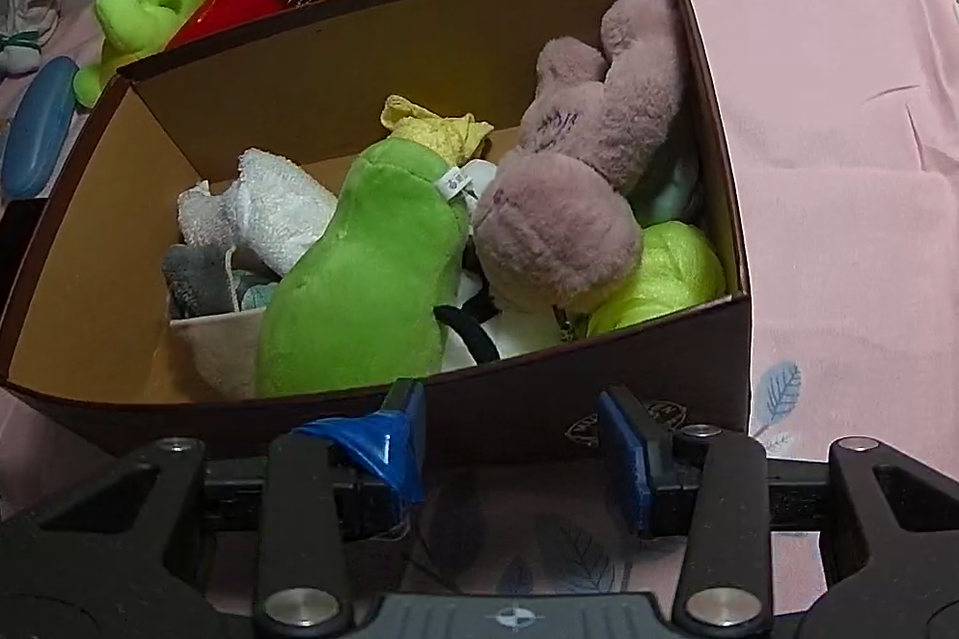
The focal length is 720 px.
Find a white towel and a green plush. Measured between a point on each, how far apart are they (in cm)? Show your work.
White towel: at (260, 212), depth ≈ 34.8 cm
Green plush: at (365, 280), depth ≈ 28.1 cm
Gap across the image ≈ 7.5 cm
Depth gap = 34.8 - 28.1 = 6.7 cm
Total distance = √(gap across the image² + depth gap²) = √(7.5² + 6.7²) = 10.1 cm
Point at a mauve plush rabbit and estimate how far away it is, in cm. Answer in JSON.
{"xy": [578, 192], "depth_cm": 27.4}
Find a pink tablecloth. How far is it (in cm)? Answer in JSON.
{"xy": [953, 270], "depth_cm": 29.7}
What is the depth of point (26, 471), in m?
0.387
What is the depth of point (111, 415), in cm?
24.0
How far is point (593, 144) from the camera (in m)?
0.291
